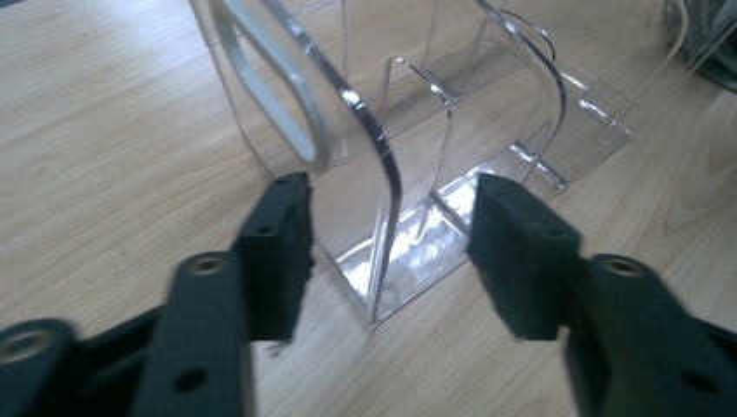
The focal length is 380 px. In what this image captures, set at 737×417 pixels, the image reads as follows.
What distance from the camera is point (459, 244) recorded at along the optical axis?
229 mm

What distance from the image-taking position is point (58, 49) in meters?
0.305

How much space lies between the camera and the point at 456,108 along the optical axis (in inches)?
11.28

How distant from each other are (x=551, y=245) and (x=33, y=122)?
0.339 metres

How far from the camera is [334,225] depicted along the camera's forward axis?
0.232 meters

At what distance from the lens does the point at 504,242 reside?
0.089m

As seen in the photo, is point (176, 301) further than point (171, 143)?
No

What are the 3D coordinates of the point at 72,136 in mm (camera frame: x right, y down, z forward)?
(-206, -50, 259)

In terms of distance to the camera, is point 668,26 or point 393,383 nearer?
point 393,383

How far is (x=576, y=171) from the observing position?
0.260 m

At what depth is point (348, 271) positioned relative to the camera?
217mm

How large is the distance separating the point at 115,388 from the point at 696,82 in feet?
1.397

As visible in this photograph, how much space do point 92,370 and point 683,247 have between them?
0.972 feet

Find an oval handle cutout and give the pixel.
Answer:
(270, 82)

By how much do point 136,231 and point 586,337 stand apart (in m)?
0.237

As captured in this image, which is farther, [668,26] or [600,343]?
[668,26]

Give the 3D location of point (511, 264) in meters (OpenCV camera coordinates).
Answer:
(0.033, 0.013, 0.086)

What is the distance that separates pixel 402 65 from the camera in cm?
31.0
